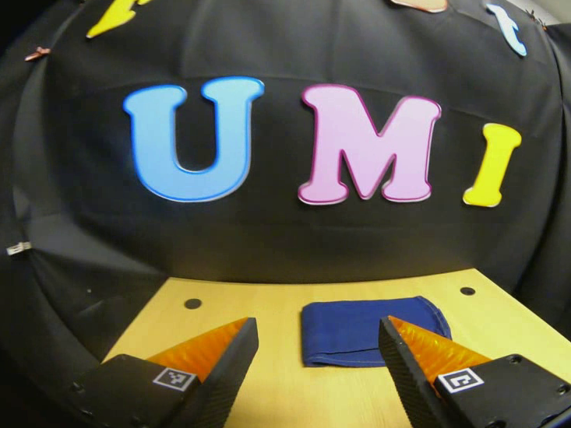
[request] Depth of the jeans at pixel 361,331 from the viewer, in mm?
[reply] Around 513 mm.
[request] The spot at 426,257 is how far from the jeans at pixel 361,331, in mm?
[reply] Around 348 mm.
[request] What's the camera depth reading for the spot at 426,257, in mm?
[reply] Around 674 mm.
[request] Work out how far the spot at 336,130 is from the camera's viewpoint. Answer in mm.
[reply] Around 503 mm.
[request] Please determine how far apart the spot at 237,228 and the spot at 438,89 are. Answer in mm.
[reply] Around 646 mm.
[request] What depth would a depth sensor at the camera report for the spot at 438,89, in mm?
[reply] Around 455 mm.
